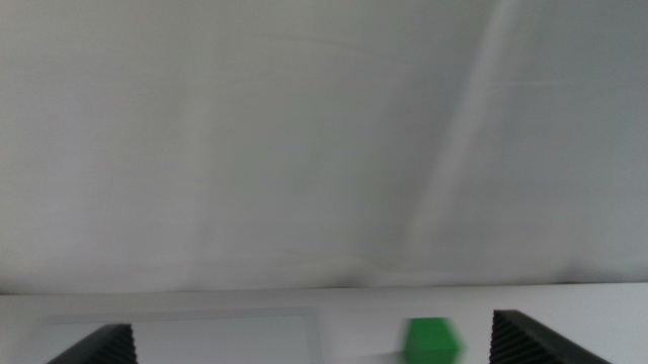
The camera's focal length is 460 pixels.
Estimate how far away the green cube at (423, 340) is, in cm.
51.0
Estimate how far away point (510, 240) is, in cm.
67.0
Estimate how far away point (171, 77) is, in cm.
47.7
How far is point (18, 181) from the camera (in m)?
0.51
